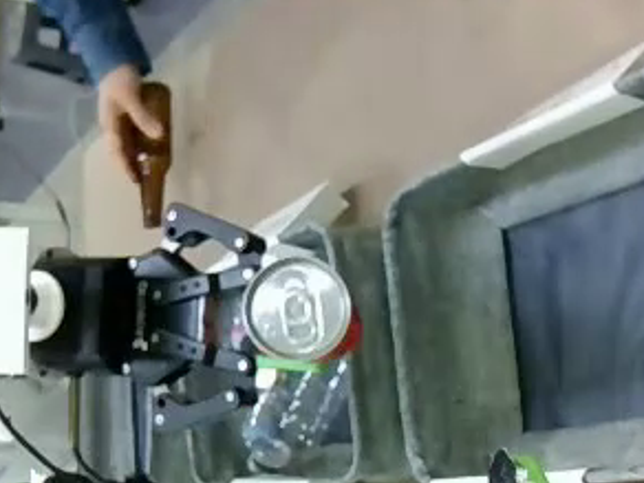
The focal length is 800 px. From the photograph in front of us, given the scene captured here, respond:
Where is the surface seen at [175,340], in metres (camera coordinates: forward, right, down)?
(0.453, -0.083, 0.056)

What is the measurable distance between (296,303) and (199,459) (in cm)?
47.0

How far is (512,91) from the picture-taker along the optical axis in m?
0.639

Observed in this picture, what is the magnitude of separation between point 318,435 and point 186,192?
1.382ft

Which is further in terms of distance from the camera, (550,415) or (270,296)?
(550,415)

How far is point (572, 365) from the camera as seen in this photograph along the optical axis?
56.6cm

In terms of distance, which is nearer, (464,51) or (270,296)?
(270,296)

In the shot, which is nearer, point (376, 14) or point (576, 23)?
point (576, 23)

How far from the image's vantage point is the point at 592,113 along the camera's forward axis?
0.474 metres

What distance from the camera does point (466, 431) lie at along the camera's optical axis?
590 mm

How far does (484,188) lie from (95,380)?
0.736m

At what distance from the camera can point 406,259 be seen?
601 mm

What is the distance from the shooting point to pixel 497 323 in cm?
61.0

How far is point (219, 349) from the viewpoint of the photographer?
445 millimetres

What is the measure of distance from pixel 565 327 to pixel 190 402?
0.913 feet

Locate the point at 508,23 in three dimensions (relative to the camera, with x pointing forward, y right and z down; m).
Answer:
(0.646, 0.156, -0.181)

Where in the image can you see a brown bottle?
(148, 157)

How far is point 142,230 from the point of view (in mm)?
1151
